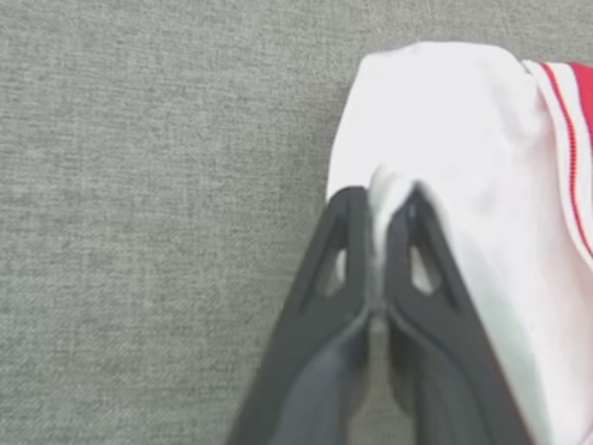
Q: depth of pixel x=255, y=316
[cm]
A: 16.8 cm.
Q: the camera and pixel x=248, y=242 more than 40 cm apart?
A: No.
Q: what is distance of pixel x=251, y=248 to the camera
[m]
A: 0.173 m.
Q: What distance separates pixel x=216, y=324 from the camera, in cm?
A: 16.5 cm.
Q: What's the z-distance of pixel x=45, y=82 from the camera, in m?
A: 0.174 m.
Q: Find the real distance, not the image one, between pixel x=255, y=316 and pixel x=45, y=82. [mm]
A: 78 mm.
